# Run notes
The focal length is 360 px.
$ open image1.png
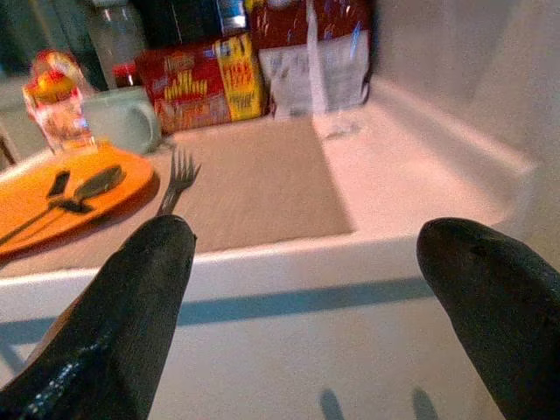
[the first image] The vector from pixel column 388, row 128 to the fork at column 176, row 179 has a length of 23.7 cm.
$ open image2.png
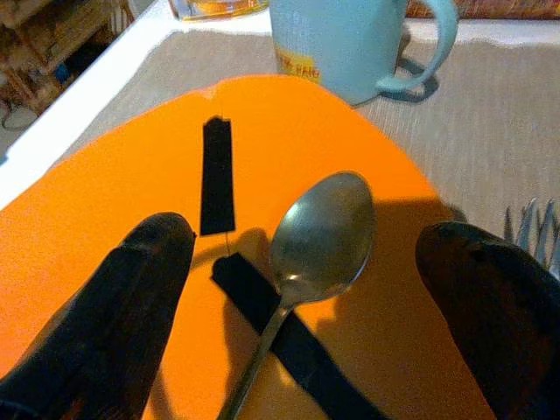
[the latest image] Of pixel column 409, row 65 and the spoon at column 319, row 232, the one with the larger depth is pixel column 409, row 65.
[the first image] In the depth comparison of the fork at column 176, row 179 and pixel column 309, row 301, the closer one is pixel column 309, row 301.
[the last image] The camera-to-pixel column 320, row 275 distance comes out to 13.6 cm.
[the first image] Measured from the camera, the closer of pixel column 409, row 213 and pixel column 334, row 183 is pixel column 409, row 213.
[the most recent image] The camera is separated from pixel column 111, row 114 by 24.1 cm.
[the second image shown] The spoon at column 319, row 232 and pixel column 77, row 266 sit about 11.1 cm from each other.
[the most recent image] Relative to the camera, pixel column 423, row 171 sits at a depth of 17.2 cm.
